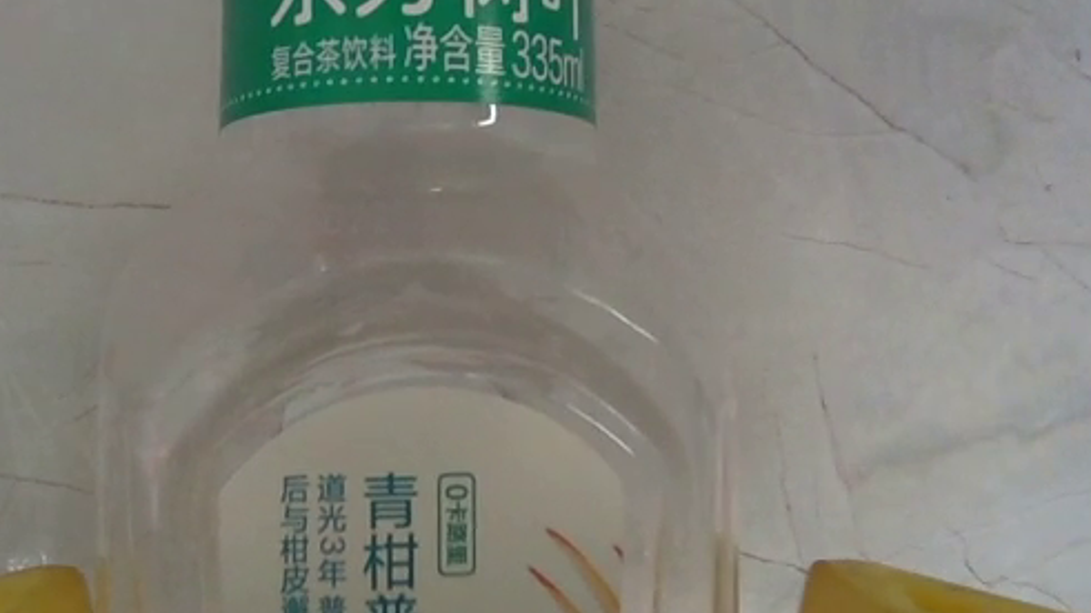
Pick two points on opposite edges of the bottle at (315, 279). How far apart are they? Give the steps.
True span ≈ 7.7 cm
Opposite edges: (123, 279), (667, 279)
Apparent span = 667 − 123 = 544 px
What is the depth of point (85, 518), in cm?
12.0
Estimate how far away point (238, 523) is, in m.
0.066
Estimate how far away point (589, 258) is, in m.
0.126
